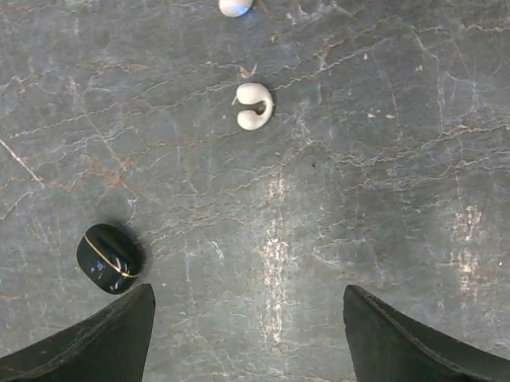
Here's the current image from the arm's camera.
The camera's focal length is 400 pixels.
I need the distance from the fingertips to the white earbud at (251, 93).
14.3 cm

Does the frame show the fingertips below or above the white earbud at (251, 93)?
below

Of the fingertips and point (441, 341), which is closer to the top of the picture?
the fingertips

